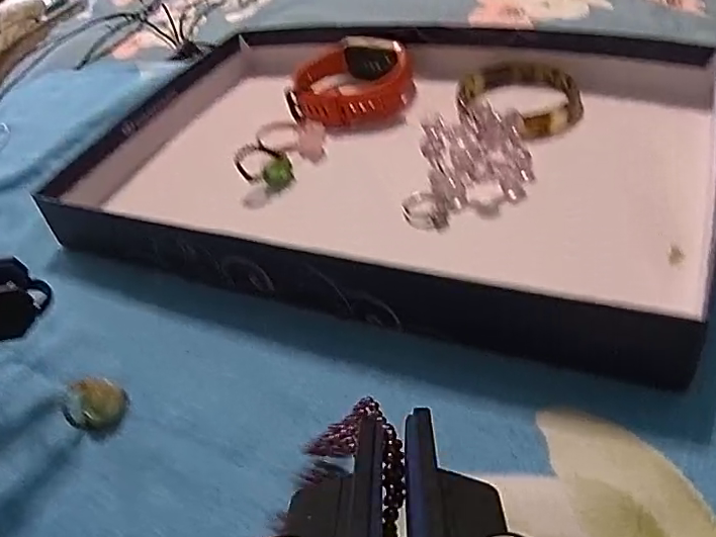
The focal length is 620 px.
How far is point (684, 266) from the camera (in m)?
0.20
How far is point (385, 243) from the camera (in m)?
0.24
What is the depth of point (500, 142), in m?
0.26
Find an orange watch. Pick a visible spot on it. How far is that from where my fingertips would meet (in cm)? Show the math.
Where the fingertips would meet: at (392, 453), depth ≈ 12.9 cm
Orange watch: at (375, 67), depth ≈ 33.6 cm
Forward = object depth - fingertip depth = 33.6 - 12.9 = 20.7 cm
Right of the fingertips ≈ -0.8 cm
Down from the fingertips ≈ -15.7 cm
Distance = sqrt(forward^2 + right^2 + down^2) = sqrt(20.7^2 + (-0.8)^2 + (-15.7)^2) = 26.0 cm
